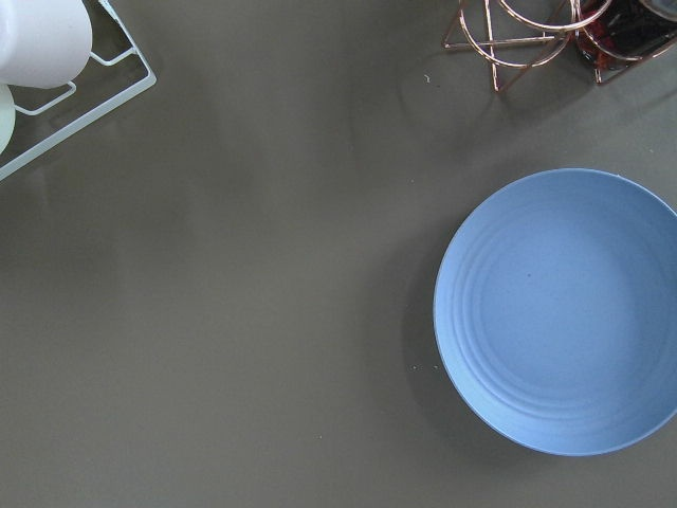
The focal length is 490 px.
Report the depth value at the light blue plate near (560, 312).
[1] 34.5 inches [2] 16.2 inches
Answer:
[2]
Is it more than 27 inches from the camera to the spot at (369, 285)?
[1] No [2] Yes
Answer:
[1]
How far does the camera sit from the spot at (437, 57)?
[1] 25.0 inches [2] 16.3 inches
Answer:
[2]
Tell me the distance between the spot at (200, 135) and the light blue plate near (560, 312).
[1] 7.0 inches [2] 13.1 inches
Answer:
[2]
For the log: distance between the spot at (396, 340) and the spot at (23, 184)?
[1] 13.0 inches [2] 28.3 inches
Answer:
[1]
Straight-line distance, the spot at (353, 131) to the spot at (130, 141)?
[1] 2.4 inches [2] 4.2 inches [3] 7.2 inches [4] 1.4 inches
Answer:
[3]
